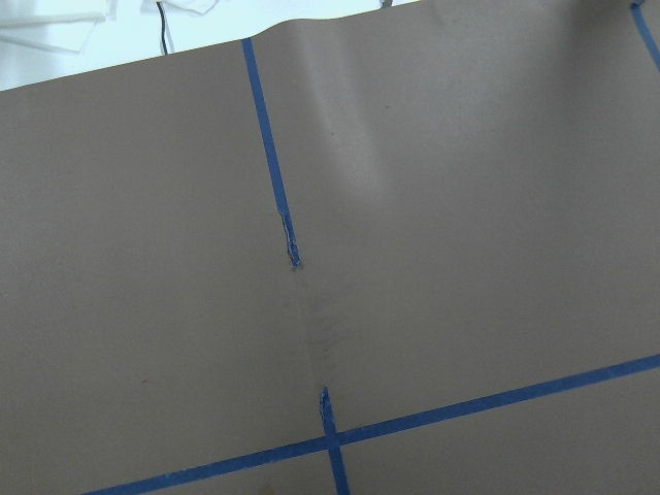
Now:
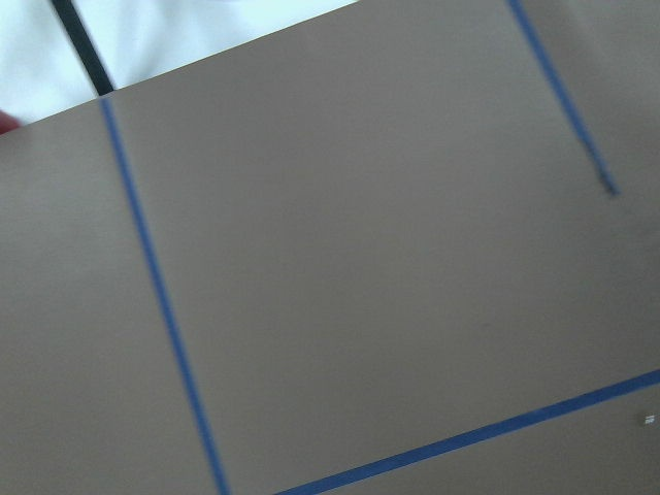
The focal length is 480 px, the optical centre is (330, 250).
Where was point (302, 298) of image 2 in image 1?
out of view
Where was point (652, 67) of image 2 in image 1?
[358, 156]
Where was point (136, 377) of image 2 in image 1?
out of view
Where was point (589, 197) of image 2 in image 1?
[272, 267]
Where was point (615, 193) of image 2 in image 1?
[297, 265]
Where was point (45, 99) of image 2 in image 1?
out of view
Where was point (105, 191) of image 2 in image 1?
out of view
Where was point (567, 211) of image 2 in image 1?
[248, 277]
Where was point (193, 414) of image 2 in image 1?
out of view
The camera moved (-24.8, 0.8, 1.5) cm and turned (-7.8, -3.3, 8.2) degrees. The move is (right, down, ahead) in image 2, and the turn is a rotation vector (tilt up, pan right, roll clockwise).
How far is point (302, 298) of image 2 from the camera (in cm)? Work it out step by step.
In image 1: out of view, so can't triangulate
Estimated depth ≈ 41.7 cm
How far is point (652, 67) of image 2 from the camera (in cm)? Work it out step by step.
In image 1: (358, 156)
Lens distortion: small
Corrected for the turn = (358, 156) rotated by (7.8, 3.3, -8.2) degrees = (368, 80)
Shift in x = 368 − 652 = -284 px
Pixels from centre = 368 − 330 = 38 px
Depth = (focal length × move right − pixels from centre × move ahead) ÷ shift = (480 × (-24.8) − 38 × 1.5) ÷ (-284) = (-11904 − 57) ÷ (-284) = -11961 ÷ (-284) = 42.1 cm
